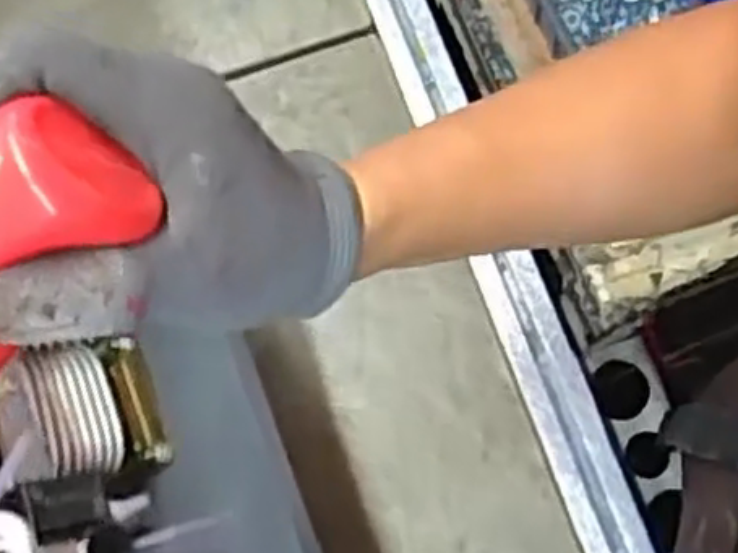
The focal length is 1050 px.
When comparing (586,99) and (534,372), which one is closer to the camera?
(586,99)

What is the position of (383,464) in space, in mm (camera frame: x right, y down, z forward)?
(10, 113, 654)

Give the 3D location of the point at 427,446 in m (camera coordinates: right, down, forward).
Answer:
(0.037, 0.103, 0.655)

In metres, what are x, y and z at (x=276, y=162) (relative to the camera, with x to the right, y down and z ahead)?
(-0.027, -0.034, 0.314)

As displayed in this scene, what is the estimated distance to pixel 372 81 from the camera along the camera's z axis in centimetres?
72.2

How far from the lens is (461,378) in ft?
2.168

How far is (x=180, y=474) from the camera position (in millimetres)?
553

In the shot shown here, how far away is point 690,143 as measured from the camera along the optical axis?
371 millimetres

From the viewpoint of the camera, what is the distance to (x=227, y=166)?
0.963 feet

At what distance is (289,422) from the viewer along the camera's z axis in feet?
2.176

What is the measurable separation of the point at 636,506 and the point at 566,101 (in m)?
0.348

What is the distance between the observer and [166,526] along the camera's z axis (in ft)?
1.843

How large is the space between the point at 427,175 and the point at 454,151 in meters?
0.016

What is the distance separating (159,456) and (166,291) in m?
0.290

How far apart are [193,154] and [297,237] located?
45mm

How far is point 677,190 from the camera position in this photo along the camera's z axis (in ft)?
1.248

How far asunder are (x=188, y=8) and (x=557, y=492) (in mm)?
409

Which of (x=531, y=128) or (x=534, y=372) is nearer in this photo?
(x=531, y=128)

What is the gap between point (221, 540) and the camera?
1.748 ft

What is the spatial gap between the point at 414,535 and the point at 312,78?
30.8 centimetres
